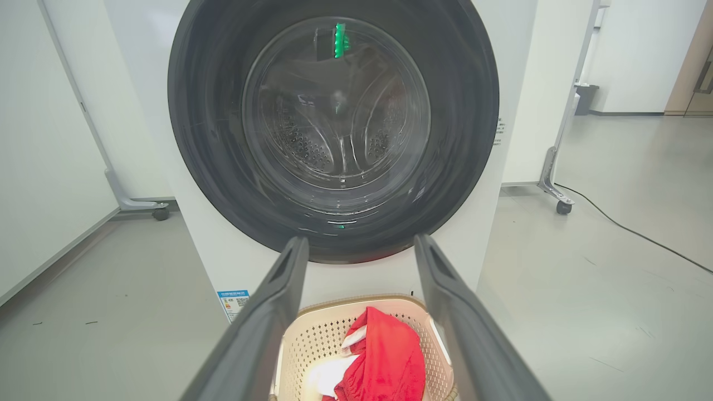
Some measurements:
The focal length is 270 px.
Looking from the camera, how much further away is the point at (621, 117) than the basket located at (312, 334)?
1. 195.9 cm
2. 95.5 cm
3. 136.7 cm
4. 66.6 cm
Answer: 1
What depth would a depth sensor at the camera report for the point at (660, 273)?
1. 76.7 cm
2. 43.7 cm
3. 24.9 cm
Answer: 1
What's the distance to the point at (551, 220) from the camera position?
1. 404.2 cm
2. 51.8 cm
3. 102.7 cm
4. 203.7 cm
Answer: 3
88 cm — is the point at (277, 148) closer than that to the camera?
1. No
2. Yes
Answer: 2
